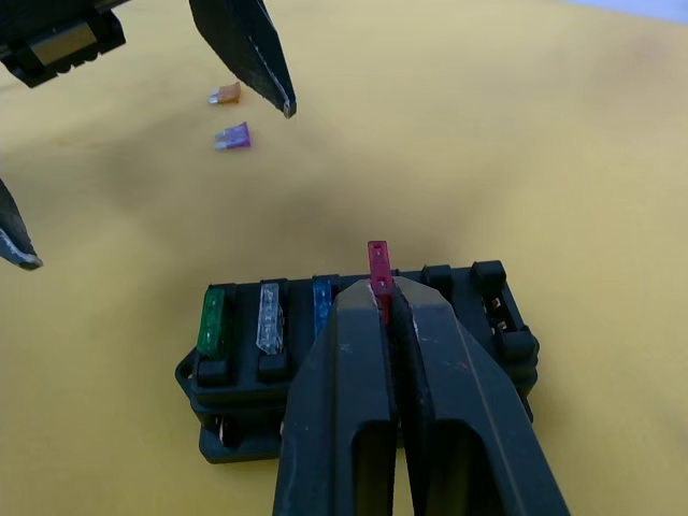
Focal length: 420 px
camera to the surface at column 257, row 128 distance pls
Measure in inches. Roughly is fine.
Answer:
Somewhere near 10 inches.
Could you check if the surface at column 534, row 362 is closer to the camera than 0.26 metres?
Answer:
Yep.
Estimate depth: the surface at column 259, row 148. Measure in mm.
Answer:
The surface at column 259, row 148 sits about 233 millimetres away.
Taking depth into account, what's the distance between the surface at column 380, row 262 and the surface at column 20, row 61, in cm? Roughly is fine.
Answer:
~14 centimetres
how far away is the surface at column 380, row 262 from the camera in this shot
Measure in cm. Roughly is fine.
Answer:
The camera is 11 centimetres from the surface at column 380, row 262.
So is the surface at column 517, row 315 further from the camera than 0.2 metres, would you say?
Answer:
Nope.
